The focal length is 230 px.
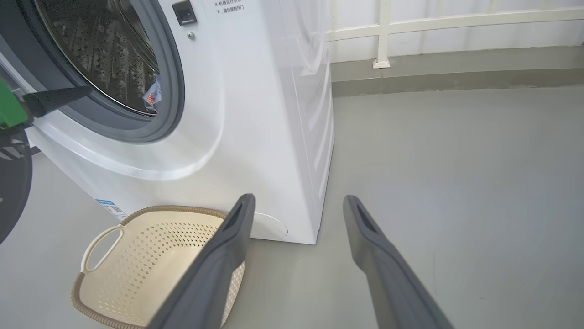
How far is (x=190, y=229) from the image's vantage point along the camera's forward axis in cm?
49.5

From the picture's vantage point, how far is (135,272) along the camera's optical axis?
477 mm

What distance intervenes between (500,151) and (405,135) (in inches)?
9.71

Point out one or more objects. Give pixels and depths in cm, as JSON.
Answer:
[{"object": "blue label", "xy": [108, 206], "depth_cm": 56.2}, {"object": "white railing", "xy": [383, 31], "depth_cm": 85.5}]

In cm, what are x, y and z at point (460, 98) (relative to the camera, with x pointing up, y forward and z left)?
(25.1, 82.9, -63.5)

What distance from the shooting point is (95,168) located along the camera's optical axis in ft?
1.454

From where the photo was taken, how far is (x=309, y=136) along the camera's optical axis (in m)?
0.382

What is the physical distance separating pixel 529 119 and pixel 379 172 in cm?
52.8

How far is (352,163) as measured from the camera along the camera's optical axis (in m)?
0.662

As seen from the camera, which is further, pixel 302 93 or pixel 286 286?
pixel 286 286

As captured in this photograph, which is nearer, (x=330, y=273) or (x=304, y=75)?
(x=304, y=75)

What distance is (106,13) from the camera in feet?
1.540

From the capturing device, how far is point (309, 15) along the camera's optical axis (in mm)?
358

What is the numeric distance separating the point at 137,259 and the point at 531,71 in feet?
4.510

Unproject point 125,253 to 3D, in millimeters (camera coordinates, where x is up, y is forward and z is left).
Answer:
(-188, 465, 356)

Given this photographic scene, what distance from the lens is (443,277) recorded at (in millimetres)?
389

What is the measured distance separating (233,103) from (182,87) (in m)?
0.082
